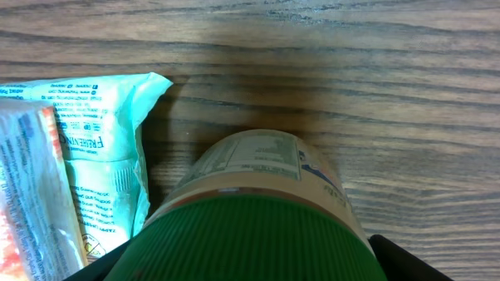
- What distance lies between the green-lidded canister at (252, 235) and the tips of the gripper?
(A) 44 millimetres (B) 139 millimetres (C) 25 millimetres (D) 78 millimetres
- A
